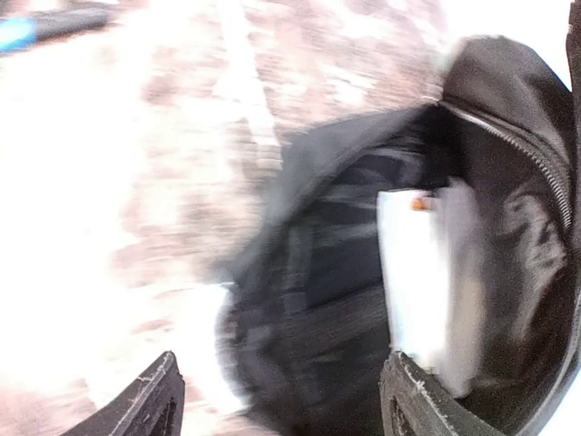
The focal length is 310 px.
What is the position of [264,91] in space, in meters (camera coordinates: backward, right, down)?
(-0.238, -0.014, -0.103)

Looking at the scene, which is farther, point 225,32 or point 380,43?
point 380,43

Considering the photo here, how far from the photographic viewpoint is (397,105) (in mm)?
303

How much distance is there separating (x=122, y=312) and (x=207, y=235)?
0.261 feet

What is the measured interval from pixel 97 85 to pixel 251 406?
0.871 feet

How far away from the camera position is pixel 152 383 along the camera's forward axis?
7.5 centimetres

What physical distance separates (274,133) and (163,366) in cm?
19.4

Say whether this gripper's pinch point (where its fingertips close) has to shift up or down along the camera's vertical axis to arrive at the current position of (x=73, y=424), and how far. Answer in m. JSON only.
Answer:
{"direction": "down", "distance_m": 0.095}

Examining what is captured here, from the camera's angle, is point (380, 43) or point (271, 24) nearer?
point (271, 24)

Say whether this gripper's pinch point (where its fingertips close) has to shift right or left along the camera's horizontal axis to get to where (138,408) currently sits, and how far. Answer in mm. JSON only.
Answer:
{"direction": "left", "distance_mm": 38}

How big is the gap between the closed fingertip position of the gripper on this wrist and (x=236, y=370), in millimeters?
135

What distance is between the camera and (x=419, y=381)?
0.073 meters

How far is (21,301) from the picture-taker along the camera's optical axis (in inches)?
5.93

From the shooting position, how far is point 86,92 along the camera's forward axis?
7.07 inches

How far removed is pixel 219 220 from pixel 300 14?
0.714 ft

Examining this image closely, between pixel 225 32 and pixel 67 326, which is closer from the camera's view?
pixel 67 326

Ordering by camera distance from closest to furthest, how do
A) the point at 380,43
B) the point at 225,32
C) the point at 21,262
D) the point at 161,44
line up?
the point at 21,262 → the point at 161,44 → the point at 225,32 → the point at 380,43

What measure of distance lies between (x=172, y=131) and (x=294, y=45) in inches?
5.52

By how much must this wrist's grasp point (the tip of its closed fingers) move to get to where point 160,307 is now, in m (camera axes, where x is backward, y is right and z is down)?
(-0.099, -0.082, 0.008)

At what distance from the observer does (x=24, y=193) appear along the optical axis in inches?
6.22

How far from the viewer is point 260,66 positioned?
239 mm

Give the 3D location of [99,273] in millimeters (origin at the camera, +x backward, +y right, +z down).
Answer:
(-177, -119, 36)

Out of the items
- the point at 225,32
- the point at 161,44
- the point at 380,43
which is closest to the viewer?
the point at 161,44

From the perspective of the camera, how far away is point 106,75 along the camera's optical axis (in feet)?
0.611

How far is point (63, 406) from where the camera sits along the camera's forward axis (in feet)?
0.500

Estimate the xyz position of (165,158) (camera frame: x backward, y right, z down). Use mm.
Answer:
(-202, -81, -41)

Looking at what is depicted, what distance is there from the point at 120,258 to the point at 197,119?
0.112m
